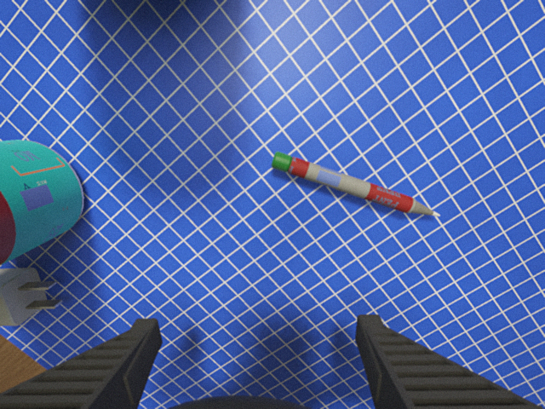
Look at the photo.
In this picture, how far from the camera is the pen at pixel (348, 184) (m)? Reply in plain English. The pen at pixel (348, 184) sits 0.136 meters from the camera.
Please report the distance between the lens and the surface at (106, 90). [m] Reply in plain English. The scene depth at the surface at (106, 90) is 0.136 meters.
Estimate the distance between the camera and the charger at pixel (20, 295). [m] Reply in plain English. As far as I can tell, the charger at pixel (20, 295) is 0.158 meters from the camera.
